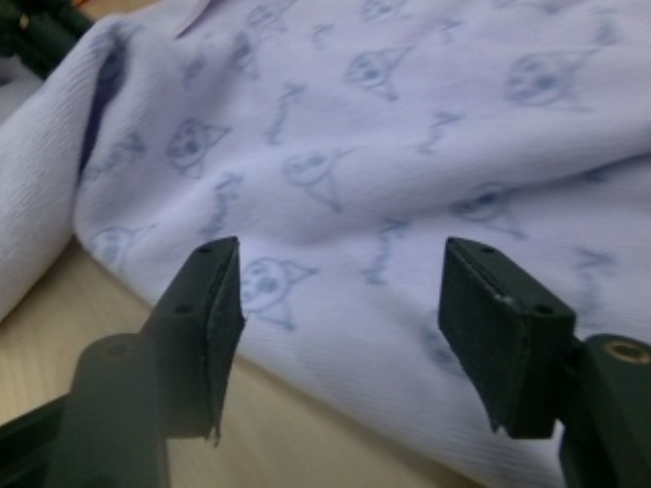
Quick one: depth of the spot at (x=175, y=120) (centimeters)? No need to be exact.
19
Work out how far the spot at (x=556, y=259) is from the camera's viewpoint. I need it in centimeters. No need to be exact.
13
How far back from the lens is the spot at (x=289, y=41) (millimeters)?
212
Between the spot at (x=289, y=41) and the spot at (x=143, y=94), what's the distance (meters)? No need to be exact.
0.08
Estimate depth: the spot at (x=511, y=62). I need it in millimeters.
176
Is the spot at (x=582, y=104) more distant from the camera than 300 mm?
No.
